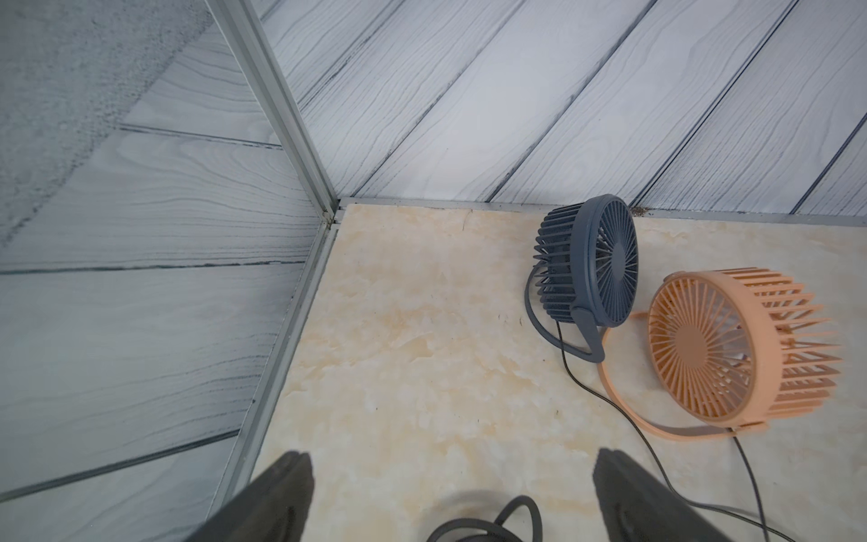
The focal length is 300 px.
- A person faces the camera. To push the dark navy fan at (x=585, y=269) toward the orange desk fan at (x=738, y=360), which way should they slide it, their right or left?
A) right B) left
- B)
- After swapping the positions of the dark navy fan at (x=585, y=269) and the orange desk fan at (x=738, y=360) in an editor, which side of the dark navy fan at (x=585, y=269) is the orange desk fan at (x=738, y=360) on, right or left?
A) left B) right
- A)
